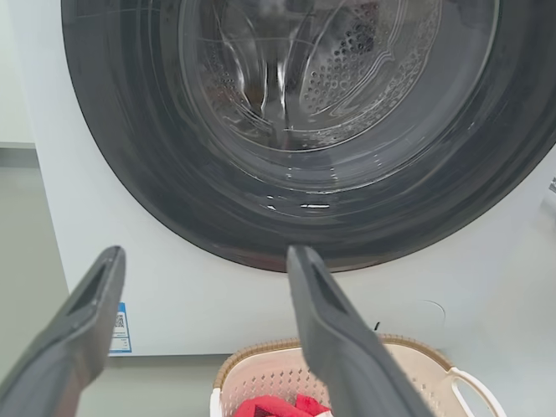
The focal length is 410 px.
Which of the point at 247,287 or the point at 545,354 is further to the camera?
the point at 545,354

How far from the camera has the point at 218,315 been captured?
570mm

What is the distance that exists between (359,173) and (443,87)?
0.397 ft

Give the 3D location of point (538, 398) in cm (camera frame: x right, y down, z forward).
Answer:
(44.3, 32.6, 73.7)

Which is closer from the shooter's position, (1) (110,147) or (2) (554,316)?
(1) (110,147)

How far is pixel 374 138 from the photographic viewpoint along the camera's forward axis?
49.9cm

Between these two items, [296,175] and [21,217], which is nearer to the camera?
[296,175]

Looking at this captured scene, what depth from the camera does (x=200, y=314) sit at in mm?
565

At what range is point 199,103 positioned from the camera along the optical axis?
1.396 ft

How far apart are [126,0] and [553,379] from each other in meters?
0.905

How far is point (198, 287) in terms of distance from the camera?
53.6 cm

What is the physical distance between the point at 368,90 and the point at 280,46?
11.1cm

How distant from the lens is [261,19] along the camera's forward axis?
0.415 metres

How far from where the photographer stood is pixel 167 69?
0.390m

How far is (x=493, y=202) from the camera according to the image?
1.681 feet

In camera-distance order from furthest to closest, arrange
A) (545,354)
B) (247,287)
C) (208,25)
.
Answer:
1. (545,354)
2. (247,287)
3. (208,25)

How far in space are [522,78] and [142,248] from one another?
0.442 meters

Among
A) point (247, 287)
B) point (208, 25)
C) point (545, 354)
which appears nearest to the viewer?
point (208, 25)

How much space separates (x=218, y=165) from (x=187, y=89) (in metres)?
0.085

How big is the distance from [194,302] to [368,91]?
340 mm

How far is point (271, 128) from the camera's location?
47.2 cm

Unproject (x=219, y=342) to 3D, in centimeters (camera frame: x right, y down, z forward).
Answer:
(-8.7, 20.4, 60.3)

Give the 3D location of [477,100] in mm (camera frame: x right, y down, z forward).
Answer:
(203, -111, 470)
